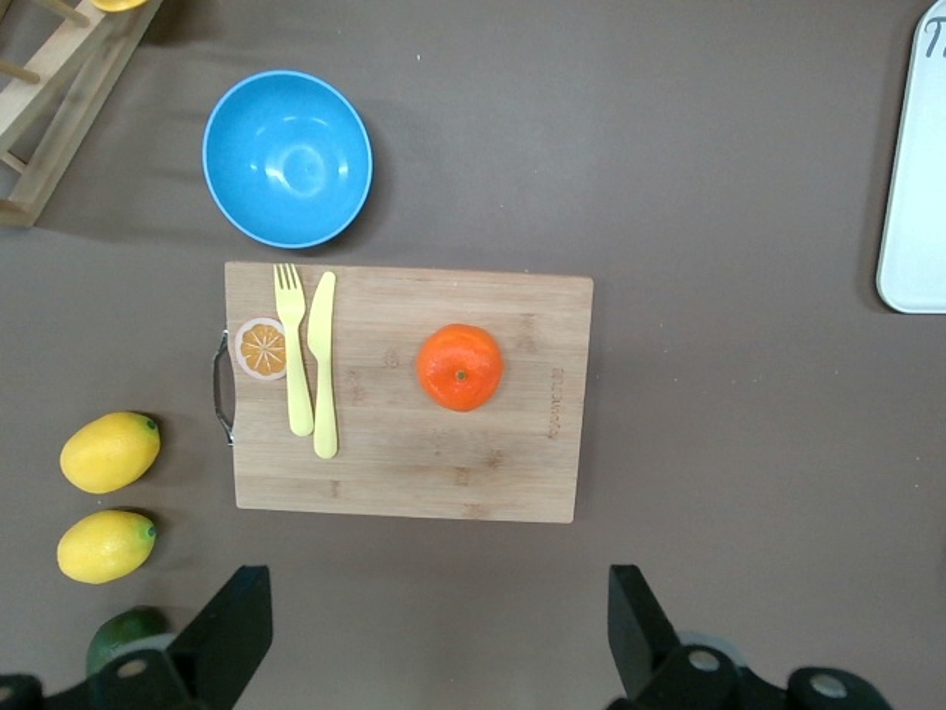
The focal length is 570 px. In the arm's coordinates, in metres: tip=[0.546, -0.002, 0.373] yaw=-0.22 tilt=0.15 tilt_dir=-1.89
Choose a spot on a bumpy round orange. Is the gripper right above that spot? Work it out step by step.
Bumpy round orange: at (461, 366)
Going straight down, the gripper lands at: (470, 347)
Offset right in the image ~ -0.008 m
Offset up in the image ~ -0.014 m
Image right, in the arm's axes = (cos(yaw), sin(yaw)) = (cos(-0.22), sin(-0.22)) = (0.976, -0.218)
Image up, in the arm's axes = (-sin(yaw), cos(yaw)) = (0.218, 0.976)
Move = offset right * image right + offset up * image up = -0.008 * (0.976, -0.218) + (-0.014) * (0.218, 0.976) = (-0.011, -0.012) m
New position = tip + move = (0.546, -0.002) + (-0.011, -0.012) = (0.535, -0.014) m
Distance to move = sqrt((-0.011)**2 + (-0.012)**2) = 0.016 m
Lined up (within 0.02 m)? 0.016 < 0.02, so yes
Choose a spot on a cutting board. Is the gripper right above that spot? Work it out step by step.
Cutting board: at (416, 459)
Going straight down, the gripper lands at: (470, 347)
Offset right in the image ~ -0.056 m
Offset up in the image ~ -0.119 m
Image right, in the arm's axes = (cos(yaw), sin(yaw)) = (cos(-0.22), sin(-0.22)) = (0.976, -0.218)
Image up, in the arm's axes = (-sin(yaw), cos(yaw)) = (0.218, 0.976)
Move = offset right * image right + offset up * image up = -0.056 * (0.976, -0.218) + (-0.119) * (0.218, 0.976) = (-0.081, -0.104) m
New position = tip + move = (0.546, -0.002) + (-0.081, -0.104) = (0.465, -0.106) m
Distance to move = sqrt((-0.081)**2 + (-0.104)**2) = 0.132 m
Lined up (within 0.02 m)? 0.132 >= 0.02, so no
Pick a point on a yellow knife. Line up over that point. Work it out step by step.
Yellow knife: at (322, 302)
Going straight down, the gripper lands at: (470, 347)
Offset right in the image ~ -0.134 m
Offset up in the image ~ 0.032 m
Image right, in the arm's axes = (cos(yaw), sin(yaw)) = (cos(-0.22), sin(-0.22)) = (0.976, -0.218)
Image up, in the arm's axes = (-sin(yaw), cos(yaw)) = (0.218, 0.976)
Move = offset right * image right + offset up * image up = -0.134 * (0.976, -0.218) + 0.032 * (0.218, 0.976) = (-0.124, 0.060) m
New position = tip + move = (0.546, -0.002) + (-0.124, 0.060) = (0.422, 0.058) m
Distance to move = sqrt((-0.124)**2 + 0.060**2) = 0.138 m
Already lined up (within 0.02 m)? 0.138 >= 0.02, so no
